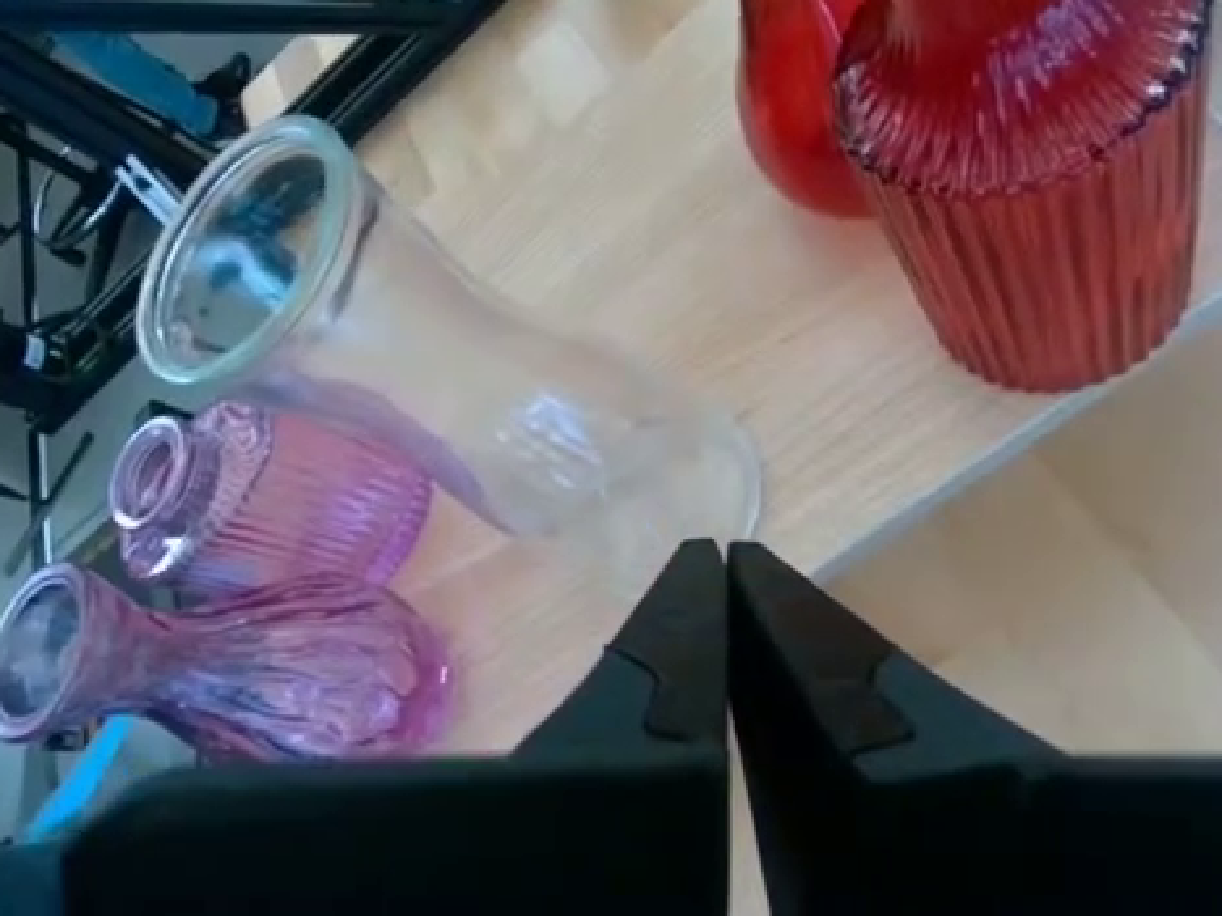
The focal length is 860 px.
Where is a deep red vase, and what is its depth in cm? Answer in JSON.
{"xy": [1021, 77], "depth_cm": 12.3}
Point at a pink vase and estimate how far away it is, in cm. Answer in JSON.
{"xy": [294, 671], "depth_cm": 21.0}
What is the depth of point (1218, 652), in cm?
29.1
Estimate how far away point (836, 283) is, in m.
0.24
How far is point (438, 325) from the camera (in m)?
0.14
